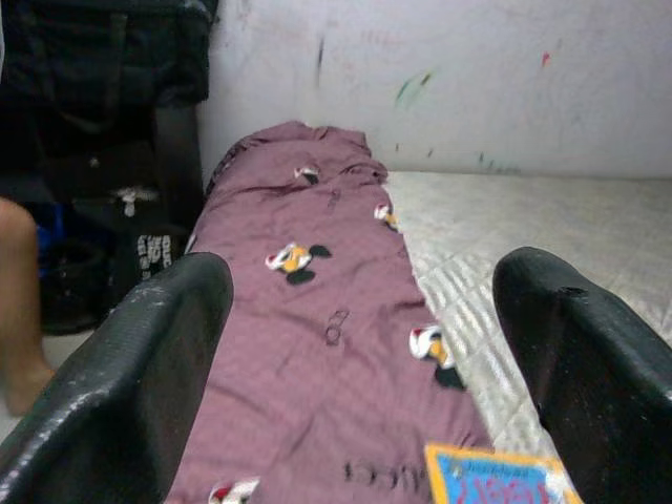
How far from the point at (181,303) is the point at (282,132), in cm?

130.9 cm

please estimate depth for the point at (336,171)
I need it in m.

1.213 m

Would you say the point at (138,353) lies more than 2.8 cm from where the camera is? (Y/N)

Y

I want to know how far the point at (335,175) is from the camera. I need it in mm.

1197 mm

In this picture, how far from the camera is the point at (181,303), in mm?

72 mm

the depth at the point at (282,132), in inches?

51.9 in

